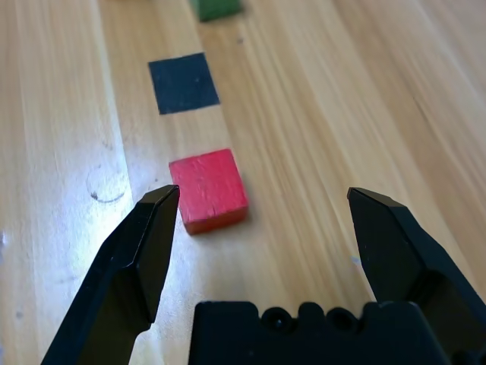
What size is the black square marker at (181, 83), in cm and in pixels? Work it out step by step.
Real size ≈ 4.9 cm
Edges: (154, 89), (211, 77)
Apparent size = √((211 - 154)² + (89 - 77)²) = 58 px
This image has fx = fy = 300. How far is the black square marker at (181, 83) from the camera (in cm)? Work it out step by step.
Distance from the camera = focal length · real size / apparent size = 300 · 4.9 / 58 = 25.3 cm
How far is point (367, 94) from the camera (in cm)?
24.1
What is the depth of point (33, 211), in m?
0.202
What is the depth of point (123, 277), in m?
0.078
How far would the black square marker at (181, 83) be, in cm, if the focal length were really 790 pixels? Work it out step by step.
Distance from the camera = focal length · real size / apparent size = 790 · 4.9 / 58 = 66.7 cm
